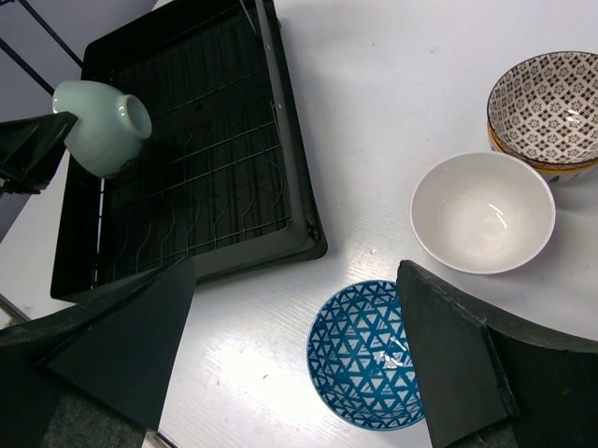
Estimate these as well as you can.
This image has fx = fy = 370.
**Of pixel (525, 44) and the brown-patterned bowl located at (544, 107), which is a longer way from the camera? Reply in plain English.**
Pixel (525, 44).

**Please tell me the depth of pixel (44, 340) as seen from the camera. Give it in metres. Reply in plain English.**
Approximately 0.067 m.

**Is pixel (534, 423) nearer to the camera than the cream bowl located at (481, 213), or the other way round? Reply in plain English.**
Pixel (534, 423) is nearer.

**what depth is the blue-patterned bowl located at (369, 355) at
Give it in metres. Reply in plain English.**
Roughly 0.343 m from the viewpoint.

